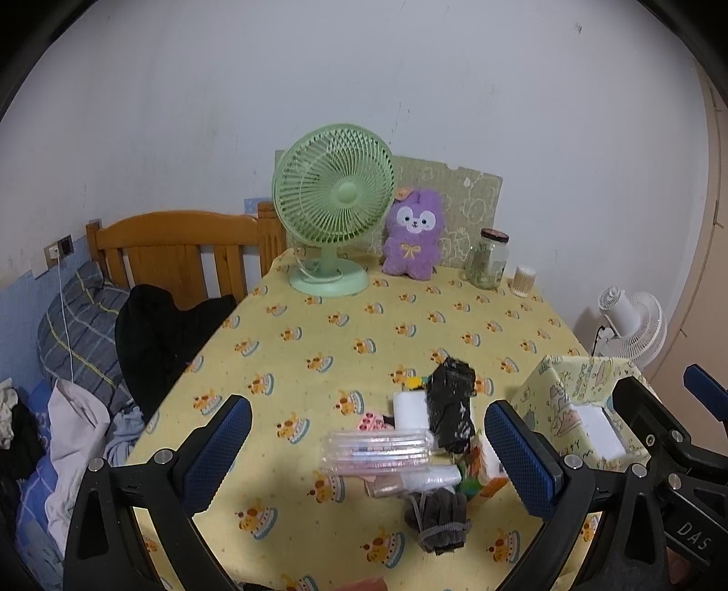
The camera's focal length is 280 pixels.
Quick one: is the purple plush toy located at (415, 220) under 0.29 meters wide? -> yes
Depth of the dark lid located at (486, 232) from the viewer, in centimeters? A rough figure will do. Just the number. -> 59
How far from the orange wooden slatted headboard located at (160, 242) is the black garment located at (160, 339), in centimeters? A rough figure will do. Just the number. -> 34
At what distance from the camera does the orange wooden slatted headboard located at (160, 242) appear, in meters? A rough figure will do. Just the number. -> 0.73
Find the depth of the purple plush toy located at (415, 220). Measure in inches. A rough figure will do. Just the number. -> 24
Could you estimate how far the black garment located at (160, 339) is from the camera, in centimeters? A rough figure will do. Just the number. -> 63
